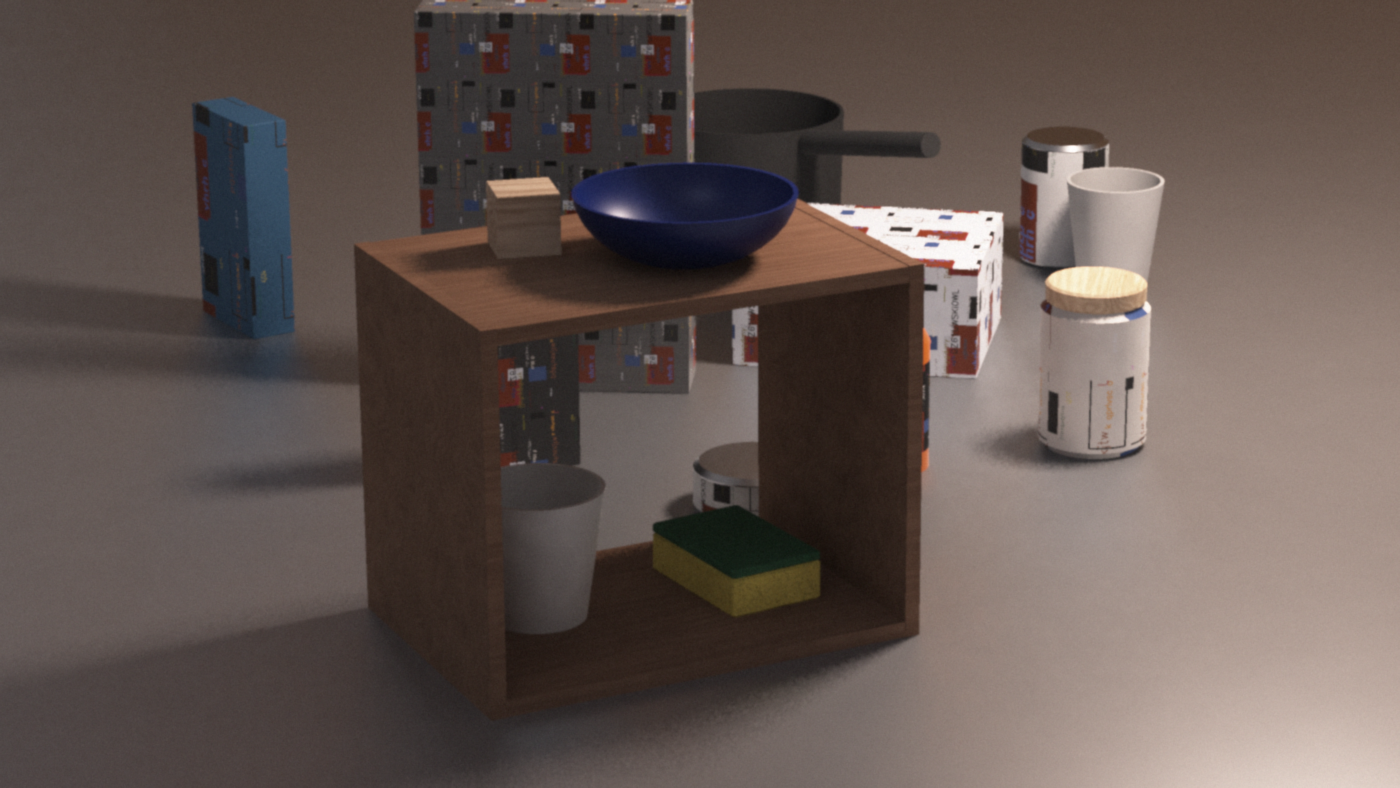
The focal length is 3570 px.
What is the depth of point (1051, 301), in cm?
257.6
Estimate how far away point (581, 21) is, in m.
2.65
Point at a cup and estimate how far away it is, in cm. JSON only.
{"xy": [1114, 217], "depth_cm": 293.5}
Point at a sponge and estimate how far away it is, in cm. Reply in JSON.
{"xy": [736, 560], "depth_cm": 228.8}
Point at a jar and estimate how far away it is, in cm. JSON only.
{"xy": [1093, 362], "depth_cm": 256.5}
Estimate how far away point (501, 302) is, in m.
2.13
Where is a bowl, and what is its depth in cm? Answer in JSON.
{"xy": [685, 200], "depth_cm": 227.3}
